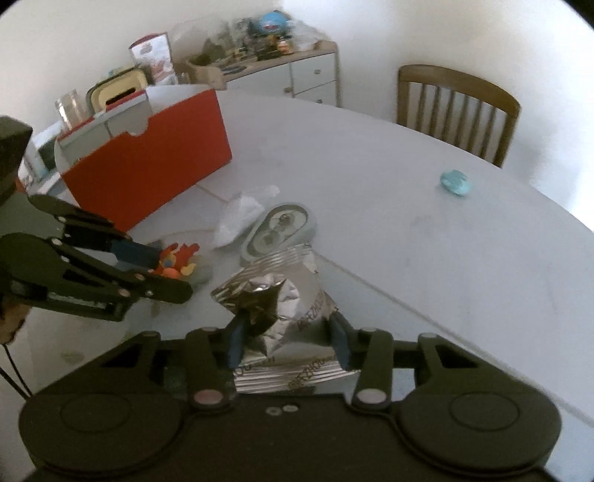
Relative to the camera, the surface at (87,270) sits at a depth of 129 millimetres.
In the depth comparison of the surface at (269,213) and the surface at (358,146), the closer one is the surface at (269,213).
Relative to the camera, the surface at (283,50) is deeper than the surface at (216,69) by 207 millimetres.
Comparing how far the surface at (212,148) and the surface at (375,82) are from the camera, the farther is the surface at (375,82).
